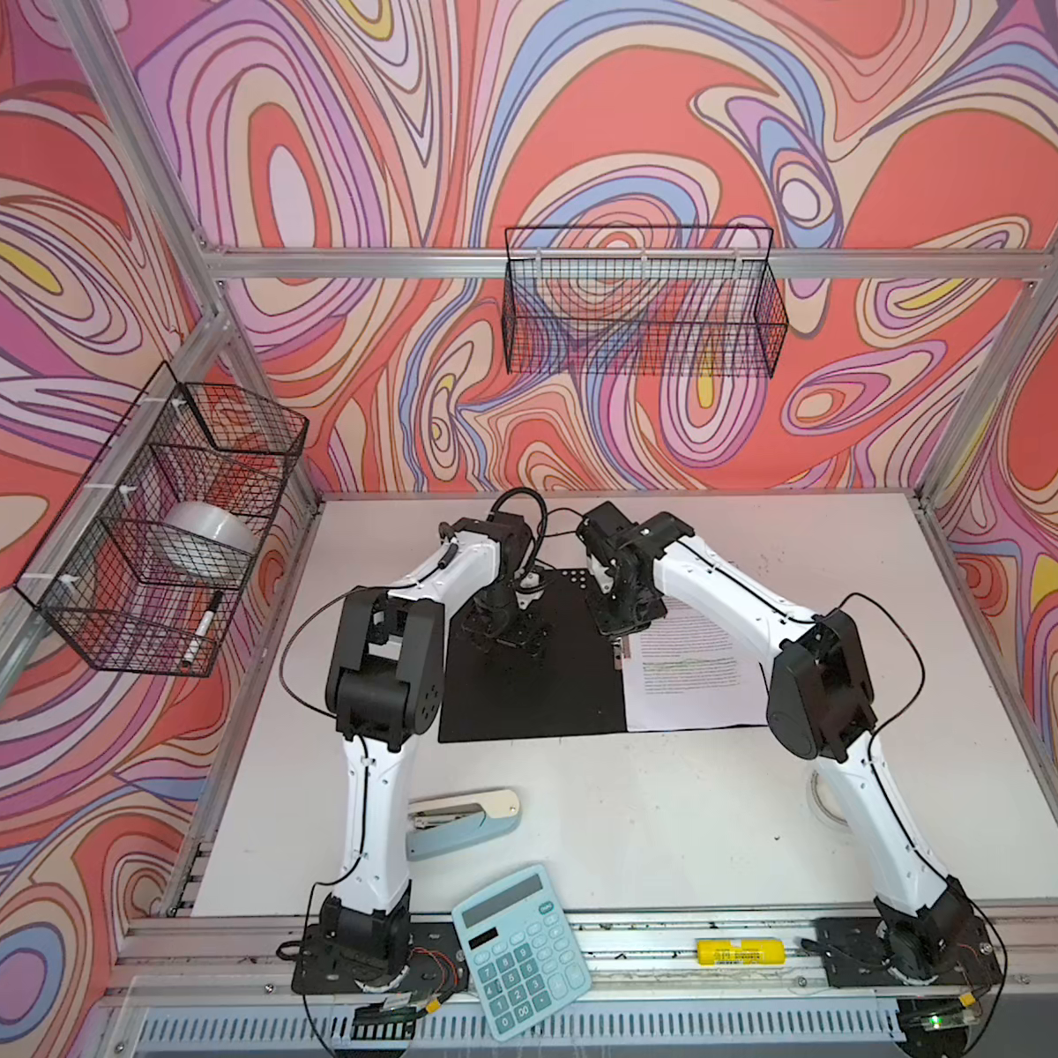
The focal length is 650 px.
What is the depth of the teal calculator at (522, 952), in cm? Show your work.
Edges: (472, 971), (572, 933)
True size ≈ 11.7 cm
Apparent size = √((572 − 472)² + (971 − 933)²) = 107 px
Depth = focal length × true size ÷ apparent size = 650 × 11.7 ÷ 107 = 71.1 cm
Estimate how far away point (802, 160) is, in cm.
85.8
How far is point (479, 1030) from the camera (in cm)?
70.6
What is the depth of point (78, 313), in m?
0.709
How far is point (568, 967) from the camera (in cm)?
72.4
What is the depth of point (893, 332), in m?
1.041
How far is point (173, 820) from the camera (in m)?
0.855
